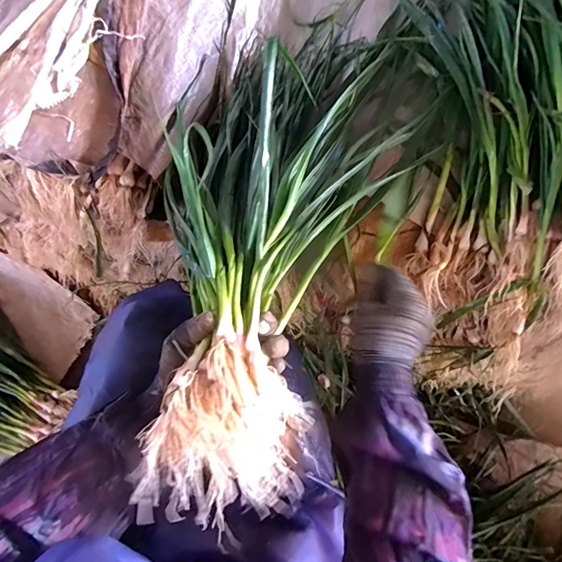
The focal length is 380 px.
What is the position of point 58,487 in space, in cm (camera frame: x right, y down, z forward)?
(-18.6, 17.2, 31.6)

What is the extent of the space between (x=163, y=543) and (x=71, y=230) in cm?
41.7

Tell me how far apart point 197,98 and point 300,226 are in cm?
30.8

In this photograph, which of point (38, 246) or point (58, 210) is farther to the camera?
point (38, 246)

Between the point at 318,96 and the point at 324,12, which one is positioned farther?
the point at 324,12

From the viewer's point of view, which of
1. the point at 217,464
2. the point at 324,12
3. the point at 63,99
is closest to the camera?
the point at 217,464

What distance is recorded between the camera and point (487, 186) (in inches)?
16.91

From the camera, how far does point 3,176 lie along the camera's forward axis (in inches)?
20.80

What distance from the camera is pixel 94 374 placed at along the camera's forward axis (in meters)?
0.397

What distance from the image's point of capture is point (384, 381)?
0.340m

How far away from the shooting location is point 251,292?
365 millimetres

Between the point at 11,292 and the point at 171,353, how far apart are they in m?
0.808

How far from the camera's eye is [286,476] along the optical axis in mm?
320

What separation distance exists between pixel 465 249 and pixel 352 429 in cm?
23.4

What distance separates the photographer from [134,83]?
20.29 inches

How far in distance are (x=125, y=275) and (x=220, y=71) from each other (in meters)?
0.369

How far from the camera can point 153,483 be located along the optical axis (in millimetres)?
279

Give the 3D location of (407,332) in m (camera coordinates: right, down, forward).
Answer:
(0.117, 0.048, 0.351)

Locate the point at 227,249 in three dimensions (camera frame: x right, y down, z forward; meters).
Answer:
(-0.055, -0.032, 0.385)

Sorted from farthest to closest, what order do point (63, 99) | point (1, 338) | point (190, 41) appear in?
point (1, 338) → point (190, 41) → point (63, 99)

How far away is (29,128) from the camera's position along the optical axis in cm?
46.4

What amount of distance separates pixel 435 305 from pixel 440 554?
0.250 m
